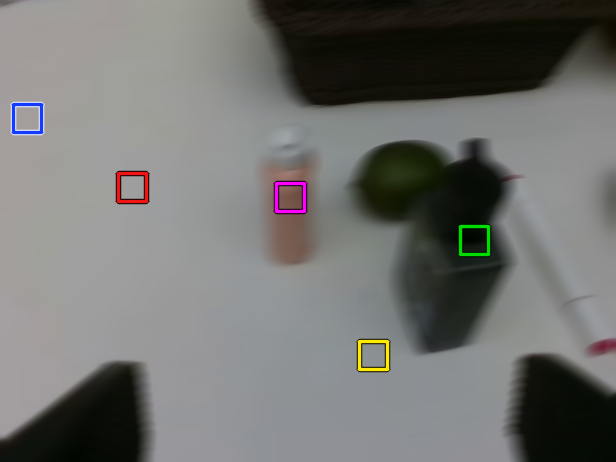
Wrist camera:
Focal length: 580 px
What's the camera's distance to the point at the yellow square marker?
0.394 m

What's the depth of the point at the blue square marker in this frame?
0.528 m

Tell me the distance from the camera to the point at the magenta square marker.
0.373 m

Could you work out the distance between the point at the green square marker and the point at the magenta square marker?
0.120 m

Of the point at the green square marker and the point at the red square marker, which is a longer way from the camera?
the point at the red square marker

